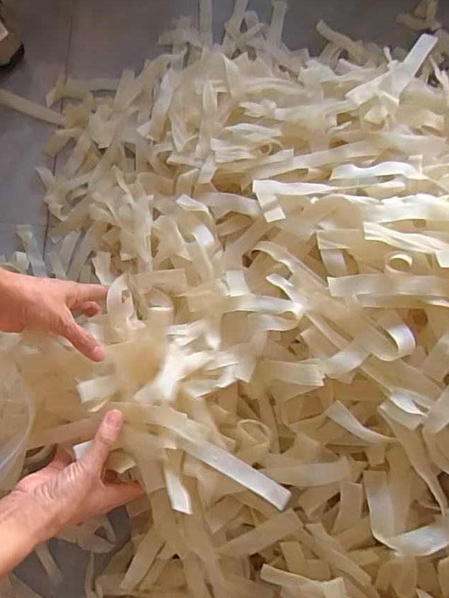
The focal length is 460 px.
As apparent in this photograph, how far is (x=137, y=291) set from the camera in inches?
19.54

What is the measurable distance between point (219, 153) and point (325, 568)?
0.42m

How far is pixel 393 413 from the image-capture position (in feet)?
1.41

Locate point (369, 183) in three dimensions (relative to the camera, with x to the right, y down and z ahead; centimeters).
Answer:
(12.6, -11.5, 49.7)

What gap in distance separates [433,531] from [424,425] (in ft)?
0.27

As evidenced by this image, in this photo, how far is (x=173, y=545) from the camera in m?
0.45

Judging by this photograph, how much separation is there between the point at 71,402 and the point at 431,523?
322mm

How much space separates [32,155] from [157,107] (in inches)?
7.10

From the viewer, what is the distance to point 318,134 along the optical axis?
53.2 cm

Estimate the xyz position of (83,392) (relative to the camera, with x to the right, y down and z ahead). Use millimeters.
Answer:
(-138, 86, 411)

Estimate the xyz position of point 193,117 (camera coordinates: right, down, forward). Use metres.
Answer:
(-0.050, -0.222, 0.563)

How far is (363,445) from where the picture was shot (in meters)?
0.45

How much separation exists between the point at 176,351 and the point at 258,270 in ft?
0.41

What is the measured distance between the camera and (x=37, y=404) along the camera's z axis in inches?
17.08

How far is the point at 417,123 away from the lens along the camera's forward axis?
0.53m

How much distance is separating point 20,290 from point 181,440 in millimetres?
195

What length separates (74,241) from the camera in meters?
0.57

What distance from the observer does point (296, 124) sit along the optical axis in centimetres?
53.8
